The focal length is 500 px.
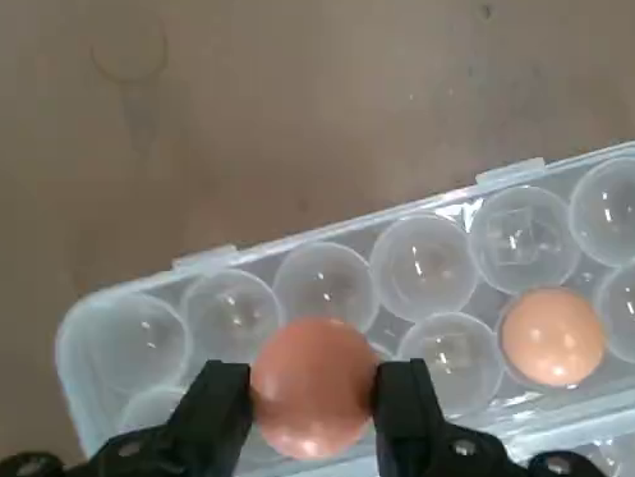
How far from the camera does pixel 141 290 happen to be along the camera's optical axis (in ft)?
0.788

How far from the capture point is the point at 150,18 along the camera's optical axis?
0.854ft

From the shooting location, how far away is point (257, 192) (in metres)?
0.261

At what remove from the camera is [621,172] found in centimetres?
21.5

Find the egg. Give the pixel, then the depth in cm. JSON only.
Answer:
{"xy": [314, 388], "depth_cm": 12.4}

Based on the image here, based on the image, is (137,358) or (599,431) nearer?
(599,431)

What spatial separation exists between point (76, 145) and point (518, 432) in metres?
0.265

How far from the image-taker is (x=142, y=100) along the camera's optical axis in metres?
0.264

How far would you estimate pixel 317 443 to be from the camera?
0.125 metres

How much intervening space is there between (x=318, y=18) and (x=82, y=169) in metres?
0.149

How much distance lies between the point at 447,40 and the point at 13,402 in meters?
0.306

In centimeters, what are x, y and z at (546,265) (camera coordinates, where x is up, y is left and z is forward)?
(-1.3, -10.8, 22.6)

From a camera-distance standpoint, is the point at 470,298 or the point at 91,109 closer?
the point at 470,298

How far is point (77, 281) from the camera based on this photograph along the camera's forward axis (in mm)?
276

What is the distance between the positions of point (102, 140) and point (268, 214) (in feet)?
0.321

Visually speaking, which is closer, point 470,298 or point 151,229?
point 470,298

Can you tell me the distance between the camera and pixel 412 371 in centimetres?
12.7

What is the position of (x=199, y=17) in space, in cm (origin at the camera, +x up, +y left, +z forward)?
(11.5, 6.1, 25.7)
